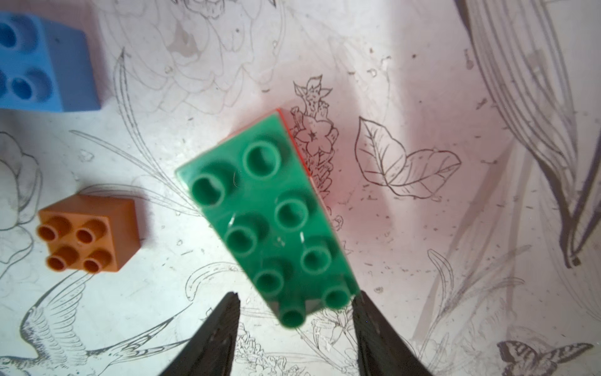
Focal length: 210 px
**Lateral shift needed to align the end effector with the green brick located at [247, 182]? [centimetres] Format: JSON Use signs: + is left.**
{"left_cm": 1.3}

